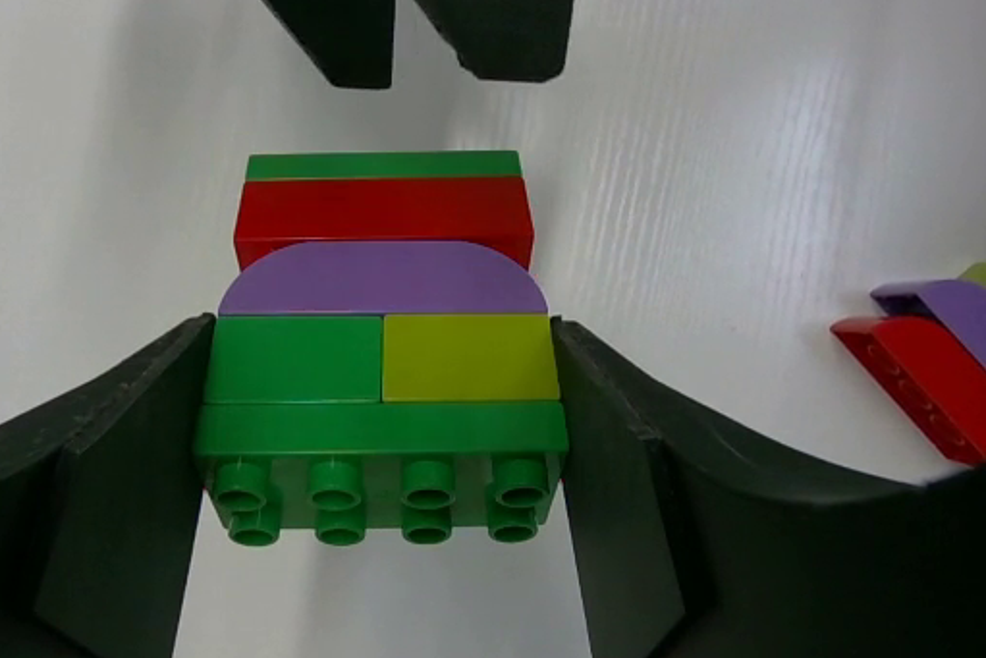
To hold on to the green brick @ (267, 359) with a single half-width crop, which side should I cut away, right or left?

Right

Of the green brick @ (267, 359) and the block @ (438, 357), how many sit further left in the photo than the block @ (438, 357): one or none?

One

